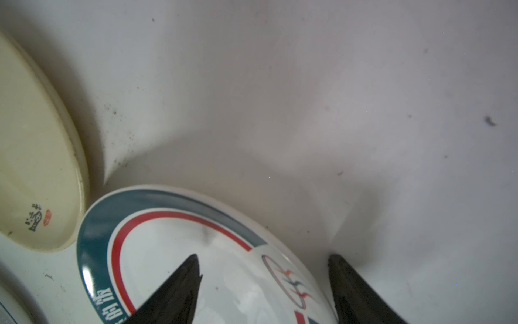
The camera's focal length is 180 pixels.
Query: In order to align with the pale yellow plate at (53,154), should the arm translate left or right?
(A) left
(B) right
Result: (A)
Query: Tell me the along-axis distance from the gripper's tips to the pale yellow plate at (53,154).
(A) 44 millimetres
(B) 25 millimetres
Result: (A)
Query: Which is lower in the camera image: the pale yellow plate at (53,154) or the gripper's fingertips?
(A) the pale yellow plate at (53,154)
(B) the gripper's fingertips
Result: (B)
